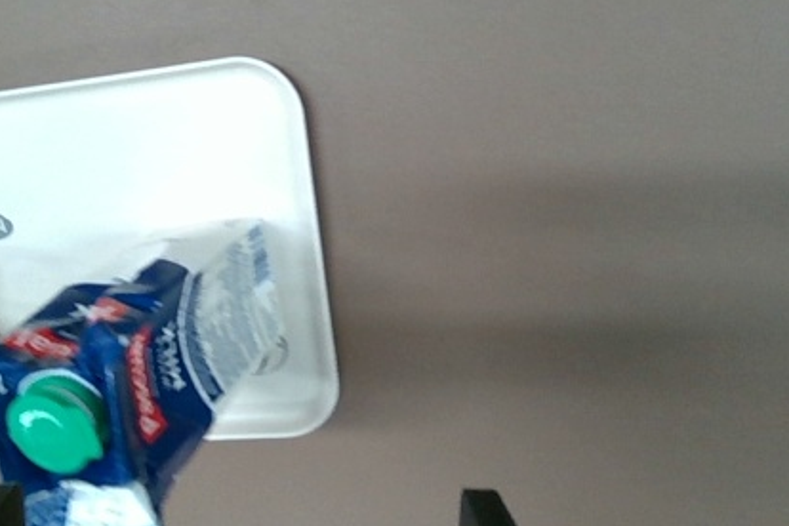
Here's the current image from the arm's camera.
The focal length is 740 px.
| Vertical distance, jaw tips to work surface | 10.1 inches |
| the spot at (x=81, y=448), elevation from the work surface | 7.7 inches |
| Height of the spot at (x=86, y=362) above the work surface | 7.1 inches |
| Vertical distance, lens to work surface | 15.7 inches |
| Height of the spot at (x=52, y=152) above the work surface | 0.0 inches |
